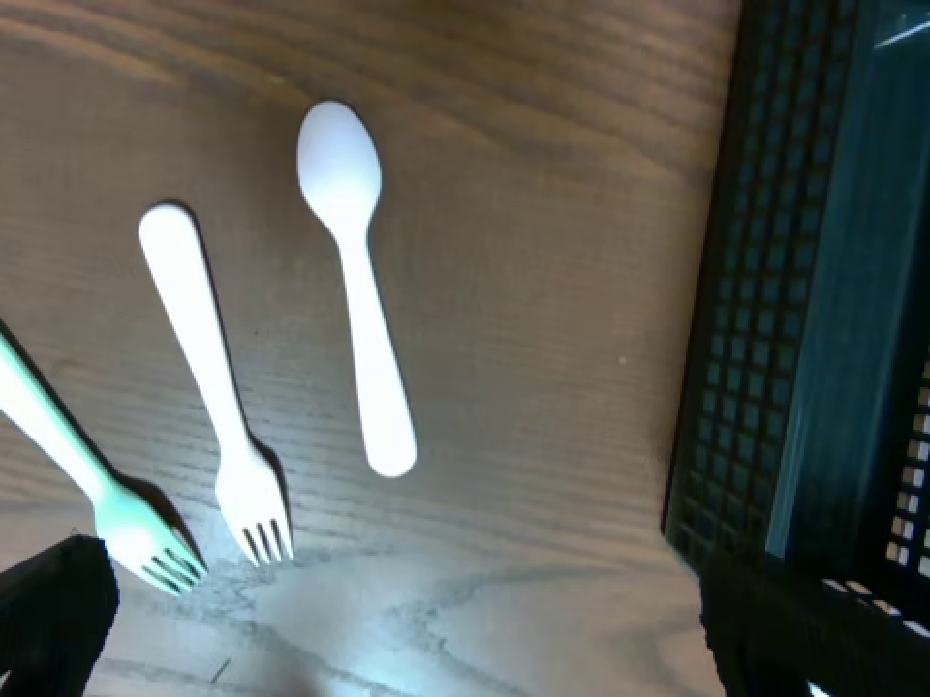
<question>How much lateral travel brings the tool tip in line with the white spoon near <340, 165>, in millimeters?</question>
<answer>Left by 24 millimeters</answer>
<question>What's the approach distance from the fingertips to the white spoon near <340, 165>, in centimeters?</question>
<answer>About 19.6 centimeters</answer>
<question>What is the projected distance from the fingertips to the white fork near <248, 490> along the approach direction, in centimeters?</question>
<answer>About 14.6 centimeters</answer>
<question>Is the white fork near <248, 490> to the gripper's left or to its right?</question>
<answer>Left</answer>
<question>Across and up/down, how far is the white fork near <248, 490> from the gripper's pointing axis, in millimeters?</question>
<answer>Left by 64 millimeters / down by 102 millimeters</answer>
